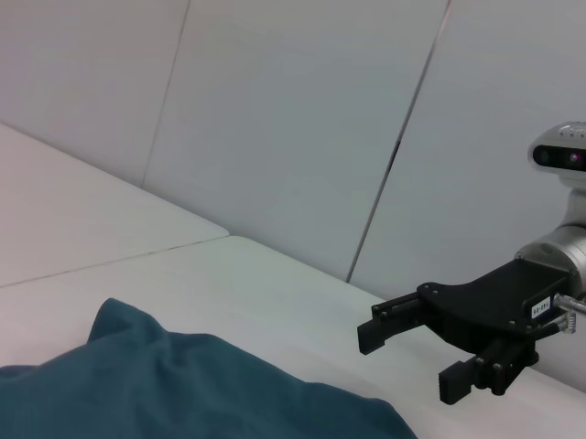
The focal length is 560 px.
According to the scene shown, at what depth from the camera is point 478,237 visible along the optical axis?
74.9 centimetres

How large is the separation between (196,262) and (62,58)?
1.676 ft

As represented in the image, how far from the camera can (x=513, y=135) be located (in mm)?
718

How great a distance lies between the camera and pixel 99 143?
959mm

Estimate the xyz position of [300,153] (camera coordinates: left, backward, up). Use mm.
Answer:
(-20, -825, 104)

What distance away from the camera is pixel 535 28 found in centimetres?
69.4

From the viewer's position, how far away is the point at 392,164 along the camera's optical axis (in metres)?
0.780

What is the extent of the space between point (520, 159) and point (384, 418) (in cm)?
45.4

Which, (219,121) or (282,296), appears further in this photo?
(219,121)

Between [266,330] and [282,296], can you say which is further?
[282,296]

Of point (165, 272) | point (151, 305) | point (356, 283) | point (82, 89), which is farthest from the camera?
point (82, 89)

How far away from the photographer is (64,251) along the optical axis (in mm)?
585

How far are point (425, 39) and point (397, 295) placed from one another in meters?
0.352

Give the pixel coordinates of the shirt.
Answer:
(183, 392)

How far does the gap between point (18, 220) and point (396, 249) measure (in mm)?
483

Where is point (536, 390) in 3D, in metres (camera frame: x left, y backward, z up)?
(-0.288, -0.651, -0.194)

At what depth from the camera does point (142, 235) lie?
0.713m

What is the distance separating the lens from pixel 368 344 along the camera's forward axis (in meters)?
0.391
